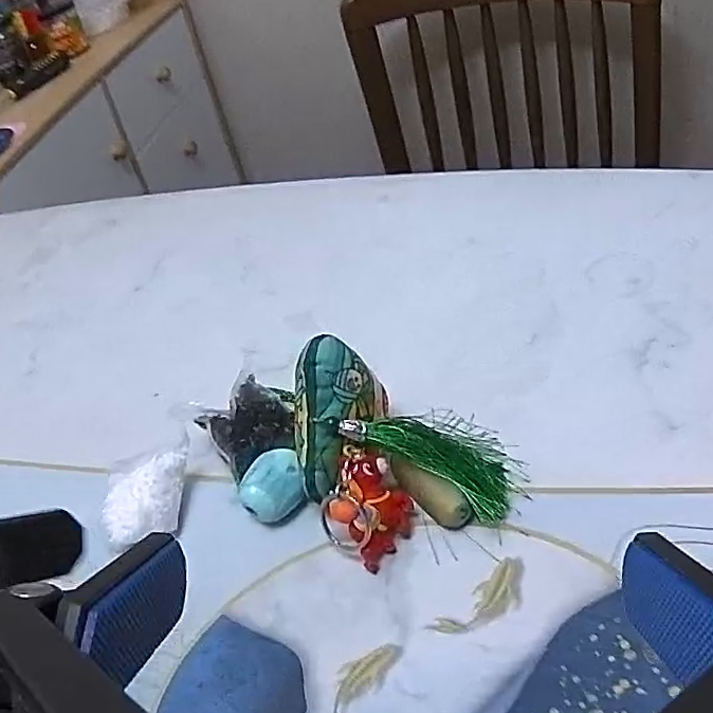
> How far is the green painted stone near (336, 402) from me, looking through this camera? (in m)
Approximately 0.375 m.
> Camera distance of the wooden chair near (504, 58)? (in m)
Looks like 1.114 m.
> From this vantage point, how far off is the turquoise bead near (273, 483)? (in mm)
Somewhere near 389 mm.
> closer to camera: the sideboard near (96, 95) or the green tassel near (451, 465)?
The nearer one is the green tassel.
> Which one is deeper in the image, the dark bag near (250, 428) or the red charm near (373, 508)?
It would be the dark bag.
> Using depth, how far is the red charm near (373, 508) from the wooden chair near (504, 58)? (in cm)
About 92.2 cm, straight-line.
